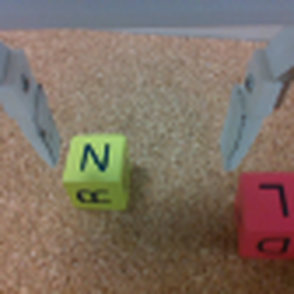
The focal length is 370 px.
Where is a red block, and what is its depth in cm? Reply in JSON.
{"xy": [267, 215], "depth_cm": 19.5}
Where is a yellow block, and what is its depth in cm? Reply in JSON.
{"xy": [99, 173], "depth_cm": 21.7}
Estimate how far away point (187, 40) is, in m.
0.347
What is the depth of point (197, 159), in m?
0.261
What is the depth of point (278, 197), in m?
0.201
